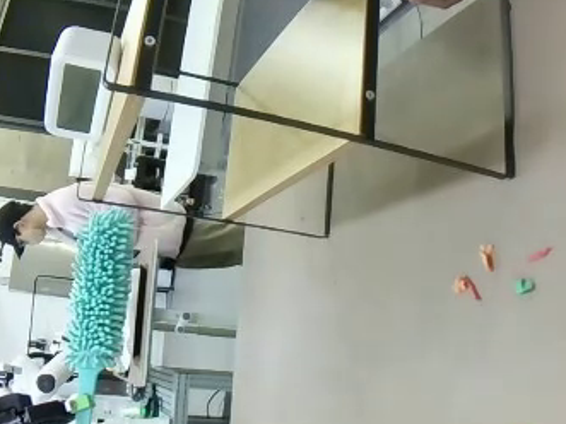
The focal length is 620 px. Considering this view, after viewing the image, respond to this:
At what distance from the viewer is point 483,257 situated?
0.560 metres

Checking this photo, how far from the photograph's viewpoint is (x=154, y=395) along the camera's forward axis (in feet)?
8.063

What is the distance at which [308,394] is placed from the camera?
2.872 feet

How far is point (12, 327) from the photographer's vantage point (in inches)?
217.31

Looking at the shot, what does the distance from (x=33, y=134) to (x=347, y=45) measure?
601.1cm

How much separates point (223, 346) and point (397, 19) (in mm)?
1929

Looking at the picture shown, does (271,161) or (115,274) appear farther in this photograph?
(115,274)

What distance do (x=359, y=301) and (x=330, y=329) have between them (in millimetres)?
86

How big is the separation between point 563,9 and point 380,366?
441mm

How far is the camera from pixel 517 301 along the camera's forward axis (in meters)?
0.506

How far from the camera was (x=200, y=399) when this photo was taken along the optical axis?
2792 mm

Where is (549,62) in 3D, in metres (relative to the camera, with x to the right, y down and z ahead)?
(0.236, -0.138, 0.508)

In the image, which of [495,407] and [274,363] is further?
[274,363]

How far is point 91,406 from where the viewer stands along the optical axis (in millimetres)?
927

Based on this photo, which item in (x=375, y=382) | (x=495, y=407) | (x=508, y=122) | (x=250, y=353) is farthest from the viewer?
(x=250, y=353)

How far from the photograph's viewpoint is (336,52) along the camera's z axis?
54.5 centimetres

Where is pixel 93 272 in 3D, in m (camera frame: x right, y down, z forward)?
(-0.317, 0.097, 0.993)

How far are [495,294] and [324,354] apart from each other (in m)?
0.363

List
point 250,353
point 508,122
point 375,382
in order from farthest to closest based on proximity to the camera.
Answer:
point 250,353, point 375,382, point 508,122

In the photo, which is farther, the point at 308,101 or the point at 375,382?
the point at 375,382

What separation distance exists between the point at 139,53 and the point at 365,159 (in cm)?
45.8

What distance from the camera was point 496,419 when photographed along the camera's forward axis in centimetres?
50.0

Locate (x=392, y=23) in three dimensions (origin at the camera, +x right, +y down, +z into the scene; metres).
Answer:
(0.435, -0.773, 2.403)
